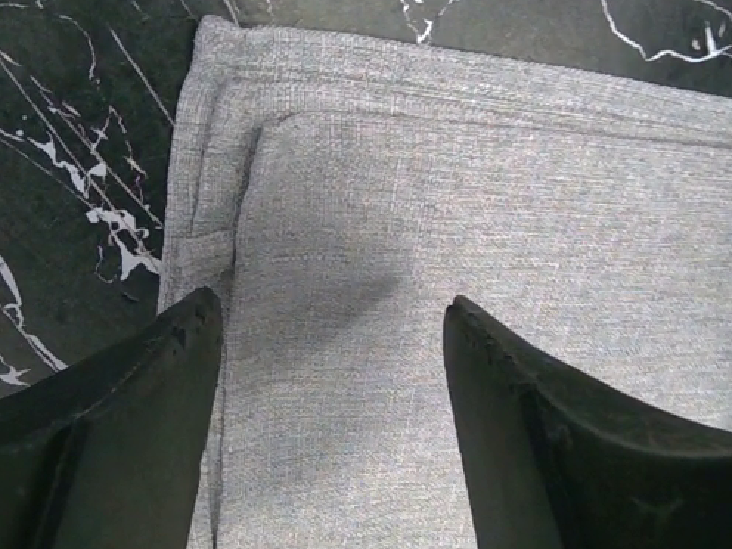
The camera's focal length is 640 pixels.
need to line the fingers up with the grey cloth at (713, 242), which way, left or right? Right.
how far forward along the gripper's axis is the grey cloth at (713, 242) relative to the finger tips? Around 3.7 centimetres.
